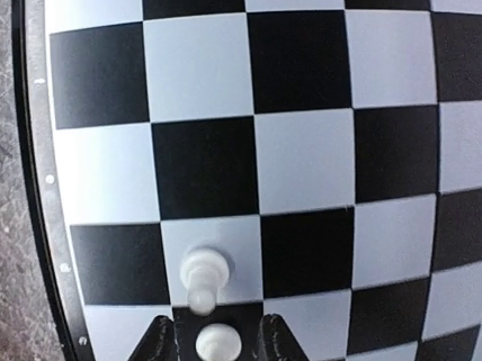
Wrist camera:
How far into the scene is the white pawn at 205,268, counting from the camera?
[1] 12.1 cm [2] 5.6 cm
1
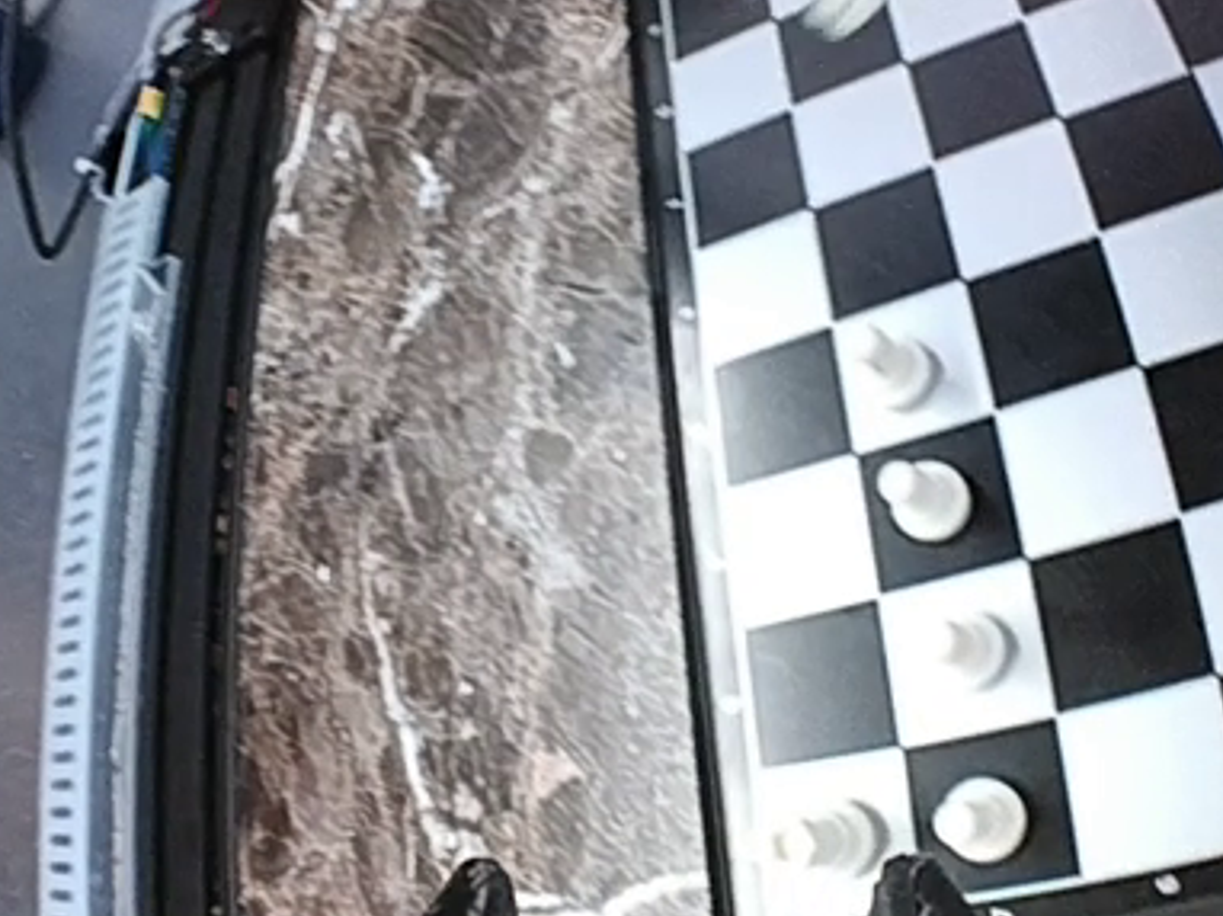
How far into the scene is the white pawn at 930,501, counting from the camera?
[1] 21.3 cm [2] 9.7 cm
1
